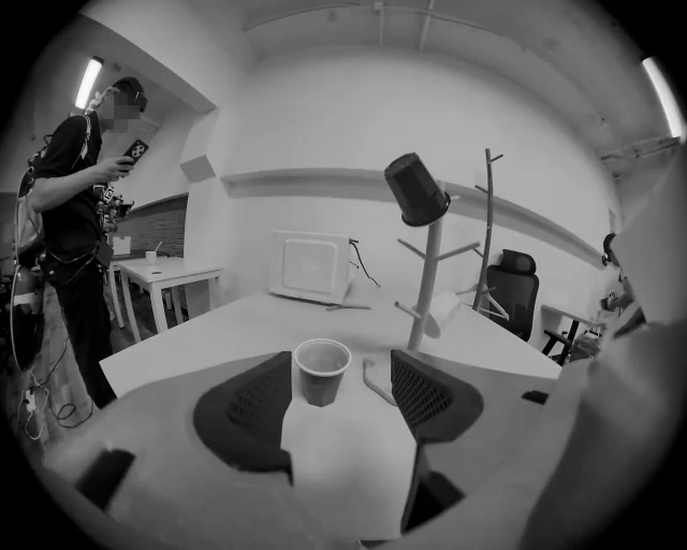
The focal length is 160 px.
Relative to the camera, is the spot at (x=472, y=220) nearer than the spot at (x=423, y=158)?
No
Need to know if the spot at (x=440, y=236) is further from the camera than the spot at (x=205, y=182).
No
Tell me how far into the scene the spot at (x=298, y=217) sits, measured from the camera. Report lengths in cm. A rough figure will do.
Around 115 centimetres
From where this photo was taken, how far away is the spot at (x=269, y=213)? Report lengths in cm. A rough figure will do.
Around 117 centimetres
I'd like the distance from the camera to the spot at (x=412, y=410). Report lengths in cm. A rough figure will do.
Around 6 centimetres
